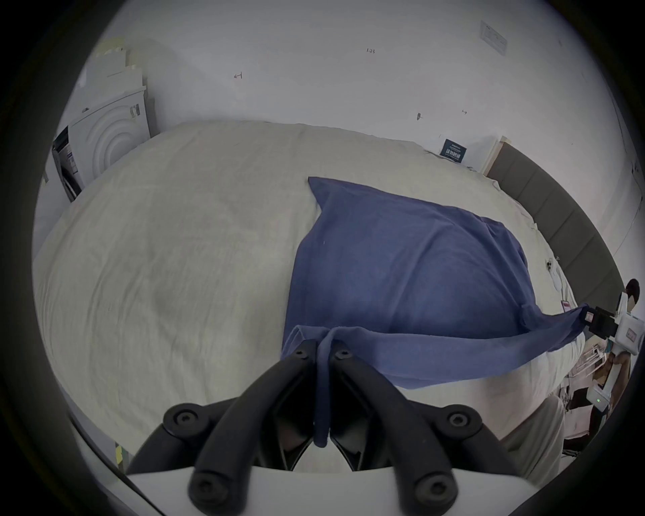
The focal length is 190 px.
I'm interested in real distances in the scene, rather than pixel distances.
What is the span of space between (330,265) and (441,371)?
0.188 m

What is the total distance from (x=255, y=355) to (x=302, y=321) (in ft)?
0.211

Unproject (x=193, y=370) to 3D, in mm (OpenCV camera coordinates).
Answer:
(-137, 118, 148)

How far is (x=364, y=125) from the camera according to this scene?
847mm

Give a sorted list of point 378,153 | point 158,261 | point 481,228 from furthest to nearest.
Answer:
point 378,153, point 481,228, point 158,261

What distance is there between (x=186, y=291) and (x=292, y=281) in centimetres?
13.9

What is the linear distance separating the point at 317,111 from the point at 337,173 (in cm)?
67.9

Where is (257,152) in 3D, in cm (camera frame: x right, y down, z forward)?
(-18.4, -29.9, 46.1)

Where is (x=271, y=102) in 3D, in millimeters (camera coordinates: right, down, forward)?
(-268, -814, 754)

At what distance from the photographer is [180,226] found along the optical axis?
0.260m

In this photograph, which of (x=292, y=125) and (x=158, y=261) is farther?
(x=292, y=125)

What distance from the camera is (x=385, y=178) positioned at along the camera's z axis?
458mm

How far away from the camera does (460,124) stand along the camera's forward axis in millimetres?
745

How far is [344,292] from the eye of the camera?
240 millimetres

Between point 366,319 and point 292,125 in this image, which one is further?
point 292,125

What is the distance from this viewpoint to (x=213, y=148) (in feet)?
1.525

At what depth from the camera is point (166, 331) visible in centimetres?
16.4

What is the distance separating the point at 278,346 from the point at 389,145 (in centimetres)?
87.2

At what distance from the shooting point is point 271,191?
1.120 feet

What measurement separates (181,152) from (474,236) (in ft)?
2.878

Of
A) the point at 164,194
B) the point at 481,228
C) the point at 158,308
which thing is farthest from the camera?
the point at 481,228

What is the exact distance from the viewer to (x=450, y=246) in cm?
33.4

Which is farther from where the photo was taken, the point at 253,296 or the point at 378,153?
the point at 378,153
